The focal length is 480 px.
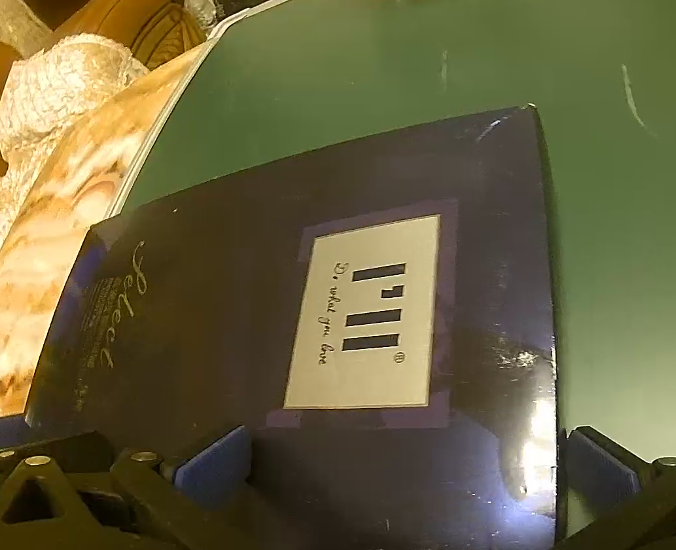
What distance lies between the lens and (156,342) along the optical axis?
0.175 metres

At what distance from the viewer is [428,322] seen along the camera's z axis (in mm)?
127

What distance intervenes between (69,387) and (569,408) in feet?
0.677

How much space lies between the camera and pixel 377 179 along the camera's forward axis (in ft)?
0.530

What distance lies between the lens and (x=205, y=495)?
10.0 cm

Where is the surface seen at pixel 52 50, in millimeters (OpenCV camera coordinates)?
(-804, -622, 1076)

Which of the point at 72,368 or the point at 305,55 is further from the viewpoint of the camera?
the point at 305,55

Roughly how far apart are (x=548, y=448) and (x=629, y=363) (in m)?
0.070

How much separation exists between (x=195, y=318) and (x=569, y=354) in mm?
135

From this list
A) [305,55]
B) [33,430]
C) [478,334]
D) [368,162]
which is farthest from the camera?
[305,55]

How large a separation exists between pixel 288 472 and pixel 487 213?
0.304 feet

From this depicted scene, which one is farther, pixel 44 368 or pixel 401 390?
pixel 44 368

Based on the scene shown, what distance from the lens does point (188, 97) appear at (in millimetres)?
442

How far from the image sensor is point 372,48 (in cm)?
33.4

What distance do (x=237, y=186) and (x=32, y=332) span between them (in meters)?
0.331

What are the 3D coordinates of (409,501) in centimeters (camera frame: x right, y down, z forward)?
(1.6, 5.6, 11.0)

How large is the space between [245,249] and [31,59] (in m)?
1.470

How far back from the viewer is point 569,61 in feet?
0.783

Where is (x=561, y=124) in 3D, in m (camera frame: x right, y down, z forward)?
(0.108, -0.077, 0.217)

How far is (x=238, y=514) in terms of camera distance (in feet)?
0.414

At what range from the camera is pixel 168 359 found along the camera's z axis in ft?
0.550

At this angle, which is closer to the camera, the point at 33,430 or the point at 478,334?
the point at 478,334

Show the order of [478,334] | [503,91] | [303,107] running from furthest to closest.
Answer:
[303,107]
[503,91]
[478,334]
